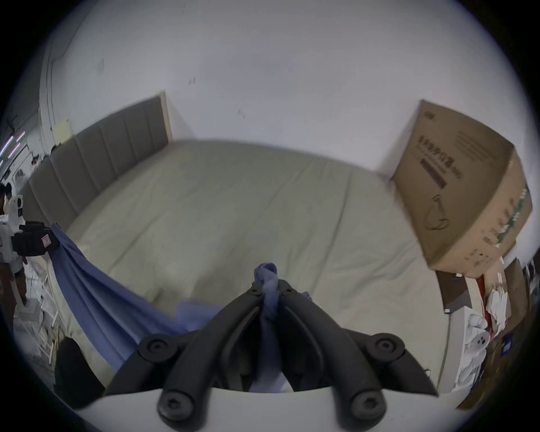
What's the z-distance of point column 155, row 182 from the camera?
54.3 centimeters

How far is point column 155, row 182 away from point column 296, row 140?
71.3 centimeters

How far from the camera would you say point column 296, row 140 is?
79.4 centimeters

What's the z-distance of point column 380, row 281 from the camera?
31.1 centimeters

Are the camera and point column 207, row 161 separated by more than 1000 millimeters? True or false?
False

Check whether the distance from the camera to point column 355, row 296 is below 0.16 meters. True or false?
False

